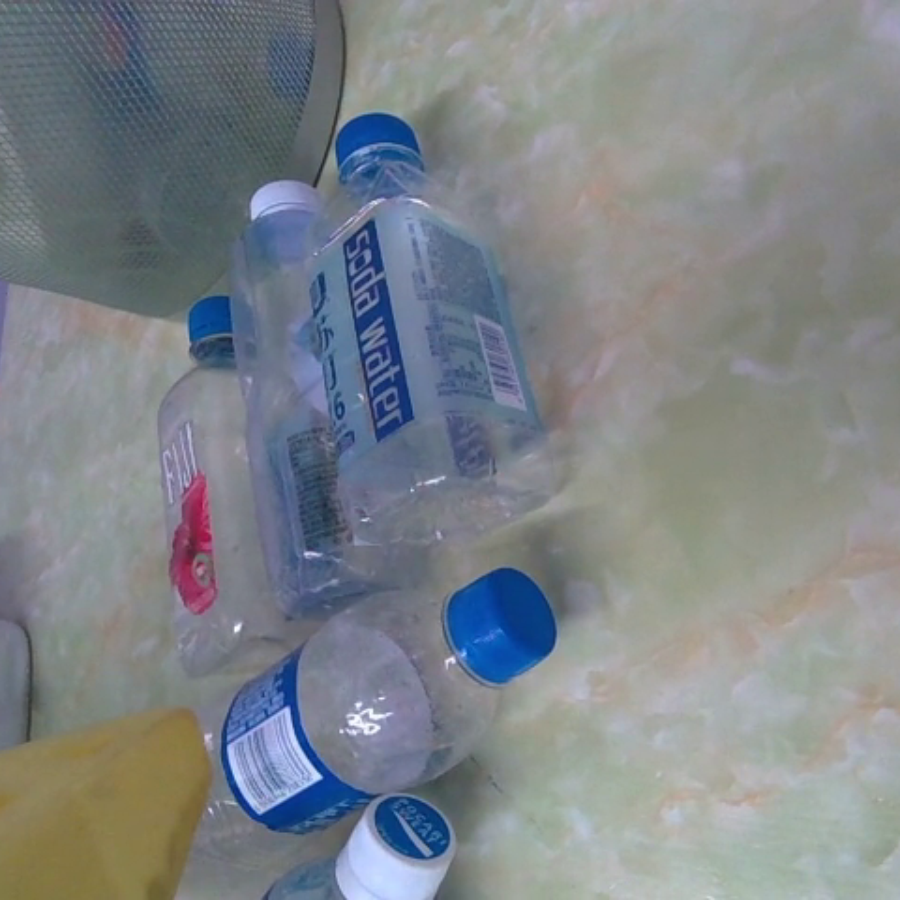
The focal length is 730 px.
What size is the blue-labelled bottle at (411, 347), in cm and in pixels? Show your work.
Physical size ≈ 16.2 cm
Opposite edges: (352, 120), (462, 537)
Size in pixels = √((462 − 352)² + (537 − 120)²) = 431 px
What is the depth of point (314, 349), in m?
0.261
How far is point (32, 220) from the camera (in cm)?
29.9
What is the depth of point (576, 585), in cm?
23.4
